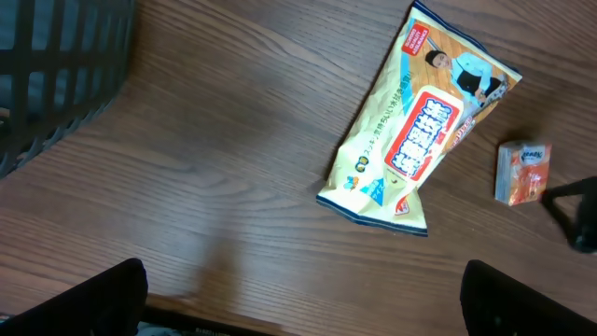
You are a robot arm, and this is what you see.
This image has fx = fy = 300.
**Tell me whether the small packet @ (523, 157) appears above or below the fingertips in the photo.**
above

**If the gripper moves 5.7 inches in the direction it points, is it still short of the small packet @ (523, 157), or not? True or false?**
true

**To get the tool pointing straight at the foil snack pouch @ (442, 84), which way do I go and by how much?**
right 6.0 inches, then up 0.5 inches

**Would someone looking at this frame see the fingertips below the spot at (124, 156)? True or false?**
true

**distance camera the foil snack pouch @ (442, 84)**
roughly 12.6 inches

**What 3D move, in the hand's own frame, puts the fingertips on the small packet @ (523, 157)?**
right 10.2 inches, then down 2.7 inches, then forward 9.7 inches

